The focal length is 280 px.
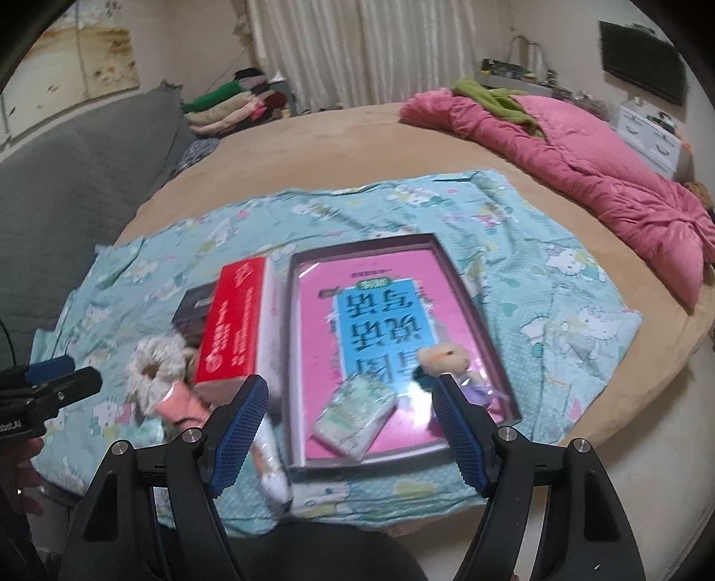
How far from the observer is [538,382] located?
0.255m

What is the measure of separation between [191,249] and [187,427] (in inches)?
18.15

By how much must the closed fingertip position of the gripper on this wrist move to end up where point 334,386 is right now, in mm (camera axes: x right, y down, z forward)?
(-22, 52, 163)

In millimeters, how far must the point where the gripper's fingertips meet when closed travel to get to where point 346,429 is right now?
128

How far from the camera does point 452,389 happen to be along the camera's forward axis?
0.320 ft

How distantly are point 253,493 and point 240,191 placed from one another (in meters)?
0.747

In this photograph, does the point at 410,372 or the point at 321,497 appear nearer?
the point at 321,497

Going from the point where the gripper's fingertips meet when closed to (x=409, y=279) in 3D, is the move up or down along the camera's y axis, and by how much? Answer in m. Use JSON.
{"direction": "up", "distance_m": 0.075}

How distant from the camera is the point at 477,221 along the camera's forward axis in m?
0.454

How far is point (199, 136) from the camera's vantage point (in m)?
1.427

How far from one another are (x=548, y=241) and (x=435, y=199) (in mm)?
246

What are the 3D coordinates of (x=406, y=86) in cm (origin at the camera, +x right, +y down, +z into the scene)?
(55.0, -224.9, 213.6)

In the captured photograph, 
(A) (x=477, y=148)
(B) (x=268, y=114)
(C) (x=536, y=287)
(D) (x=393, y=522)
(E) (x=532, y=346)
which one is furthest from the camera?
(B) (x=268, y=114)

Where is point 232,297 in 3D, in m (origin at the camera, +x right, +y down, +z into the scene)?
(-0.137, -0.009, 0.293)

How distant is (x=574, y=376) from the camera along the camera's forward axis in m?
0.243

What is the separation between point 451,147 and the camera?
2.476 ft

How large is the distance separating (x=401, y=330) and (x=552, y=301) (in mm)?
226

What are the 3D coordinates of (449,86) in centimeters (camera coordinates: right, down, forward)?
(104.3, -237.8, 214.1)

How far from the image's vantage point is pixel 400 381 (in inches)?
11.30

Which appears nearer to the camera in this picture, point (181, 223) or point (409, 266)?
point (409, 266)

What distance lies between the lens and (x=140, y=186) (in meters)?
0.880

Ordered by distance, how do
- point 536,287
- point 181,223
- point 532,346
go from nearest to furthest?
point 532,346 → point 536,287 → point 181,223

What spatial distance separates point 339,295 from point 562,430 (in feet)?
1.079

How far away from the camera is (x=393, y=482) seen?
0.720 ft

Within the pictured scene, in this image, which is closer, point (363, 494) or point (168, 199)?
point (363, 494)

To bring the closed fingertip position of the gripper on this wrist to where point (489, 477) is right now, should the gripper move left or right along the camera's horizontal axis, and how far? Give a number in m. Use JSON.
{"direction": "right", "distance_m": 0.036}

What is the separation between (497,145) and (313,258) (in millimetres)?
720
